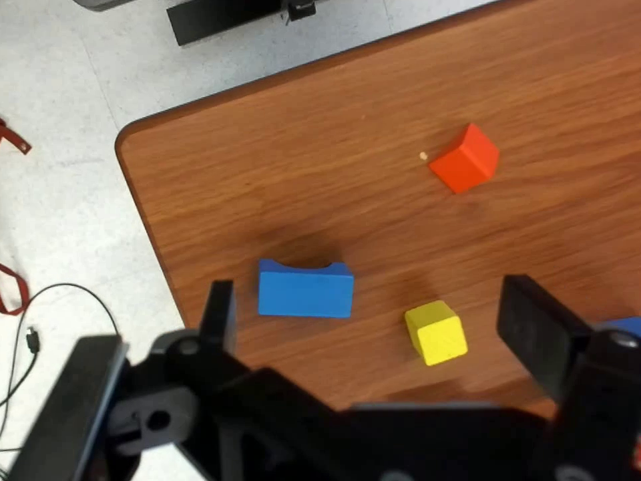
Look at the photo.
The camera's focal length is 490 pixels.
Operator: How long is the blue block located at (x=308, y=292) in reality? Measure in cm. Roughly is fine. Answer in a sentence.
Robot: The estimated length of the blue block located at (x=308, y=292) is 6 cm.
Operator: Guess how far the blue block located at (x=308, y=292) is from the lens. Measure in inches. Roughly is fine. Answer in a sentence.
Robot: The depth of the blue block located at (x=308, y=292) is 12 in.
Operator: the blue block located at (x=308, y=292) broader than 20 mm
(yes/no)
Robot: yes
